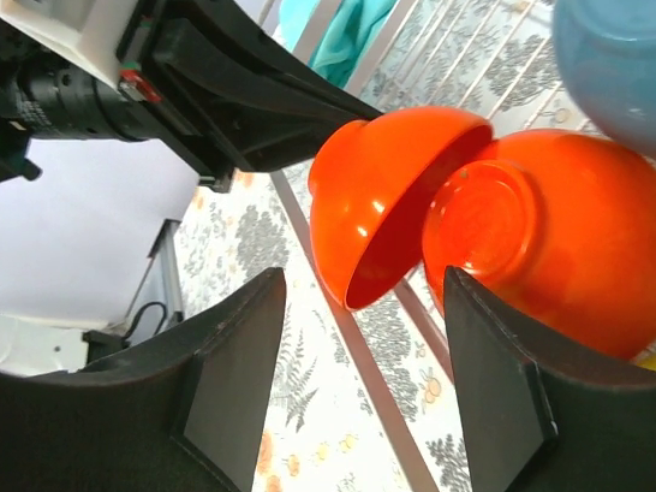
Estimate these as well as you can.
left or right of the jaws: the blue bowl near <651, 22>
right
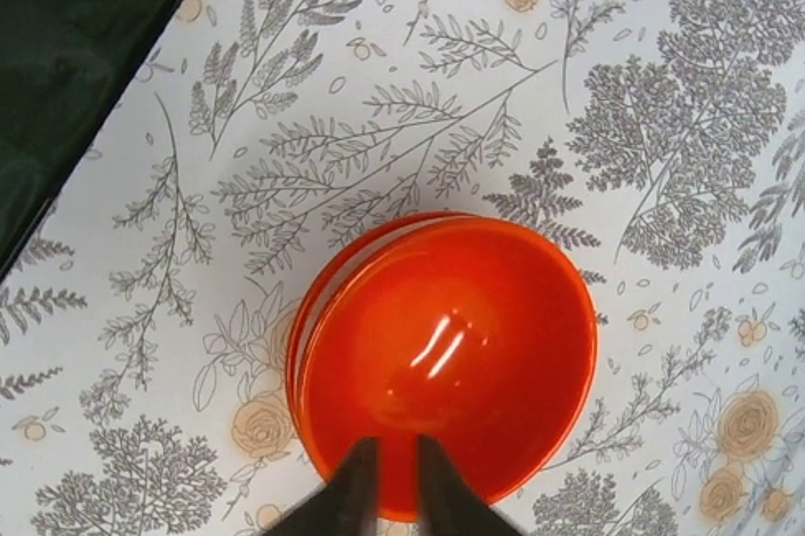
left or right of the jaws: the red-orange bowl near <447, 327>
right
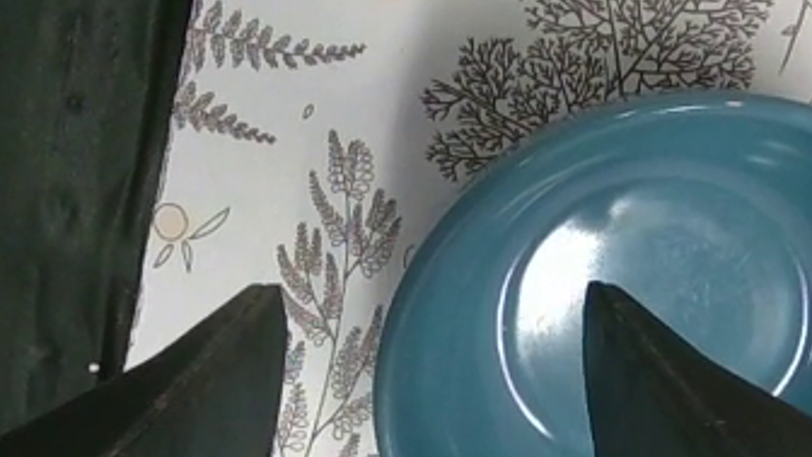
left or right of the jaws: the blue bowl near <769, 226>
right
